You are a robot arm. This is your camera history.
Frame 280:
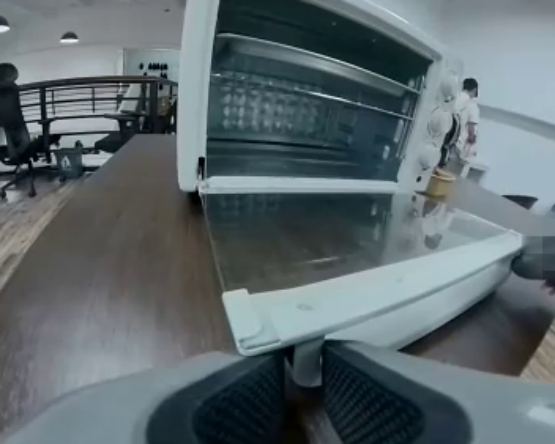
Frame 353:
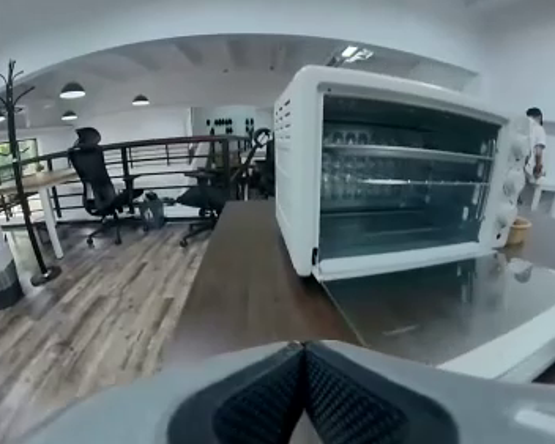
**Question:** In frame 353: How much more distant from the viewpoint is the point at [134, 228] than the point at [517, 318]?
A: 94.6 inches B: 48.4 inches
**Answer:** A

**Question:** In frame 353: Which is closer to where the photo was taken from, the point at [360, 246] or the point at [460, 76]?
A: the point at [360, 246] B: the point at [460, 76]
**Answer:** A

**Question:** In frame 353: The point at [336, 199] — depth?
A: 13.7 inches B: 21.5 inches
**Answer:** B

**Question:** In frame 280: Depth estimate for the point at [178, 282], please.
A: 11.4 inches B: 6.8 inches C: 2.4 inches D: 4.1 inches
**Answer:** B

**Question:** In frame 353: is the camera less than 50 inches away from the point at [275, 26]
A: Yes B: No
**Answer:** B

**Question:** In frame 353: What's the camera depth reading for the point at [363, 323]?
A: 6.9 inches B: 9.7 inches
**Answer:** B

